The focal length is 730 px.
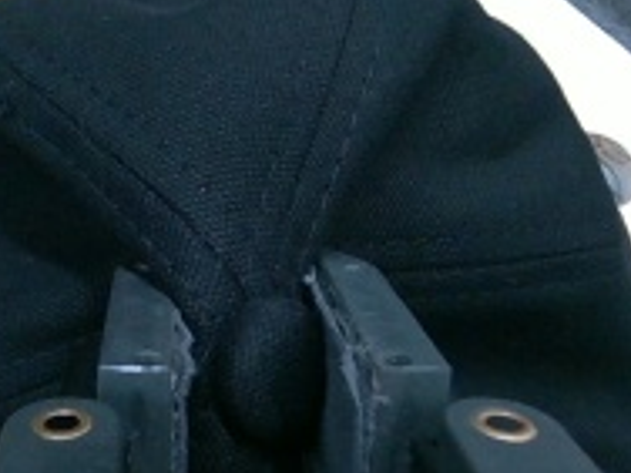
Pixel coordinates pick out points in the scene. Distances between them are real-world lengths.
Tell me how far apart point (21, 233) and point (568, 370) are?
0.101 m

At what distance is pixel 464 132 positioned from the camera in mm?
140

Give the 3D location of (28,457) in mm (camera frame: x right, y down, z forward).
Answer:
(-26, 20, 62)

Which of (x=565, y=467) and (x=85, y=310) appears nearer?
(x=565, y=467)

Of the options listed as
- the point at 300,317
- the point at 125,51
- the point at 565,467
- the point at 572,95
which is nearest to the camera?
the point at 565,467

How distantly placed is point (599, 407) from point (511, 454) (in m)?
0.083

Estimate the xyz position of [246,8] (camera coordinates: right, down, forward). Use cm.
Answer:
(-1.2, -3.9, 12.5)

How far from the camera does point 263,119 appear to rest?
10.9 cm

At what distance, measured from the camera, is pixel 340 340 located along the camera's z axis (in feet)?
0.290

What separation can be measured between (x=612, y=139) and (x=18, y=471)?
0.446m

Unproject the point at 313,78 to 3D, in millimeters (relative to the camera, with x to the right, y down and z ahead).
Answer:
(-1, -24, 116)

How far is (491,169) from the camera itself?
0.139 m

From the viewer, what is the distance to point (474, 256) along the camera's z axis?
12.5cm

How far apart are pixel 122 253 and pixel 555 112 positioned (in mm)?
96

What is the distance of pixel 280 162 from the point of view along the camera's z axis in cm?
10.7

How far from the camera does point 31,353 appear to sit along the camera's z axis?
109 mm

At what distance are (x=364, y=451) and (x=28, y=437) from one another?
0.117 ft

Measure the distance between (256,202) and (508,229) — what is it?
4.8 cm

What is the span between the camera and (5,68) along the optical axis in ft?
0.374

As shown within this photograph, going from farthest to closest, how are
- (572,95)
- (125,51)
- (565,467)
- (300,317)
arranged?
1. (572,95)
2. (125,51)
3. (300,317)
4. (565,467)

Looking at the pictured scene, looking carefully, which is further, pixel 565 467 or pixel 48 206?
pixel 48 206

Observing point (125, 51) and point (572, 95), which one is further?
point (572, 95)

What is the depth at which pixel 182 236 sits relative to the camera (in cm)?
9.7
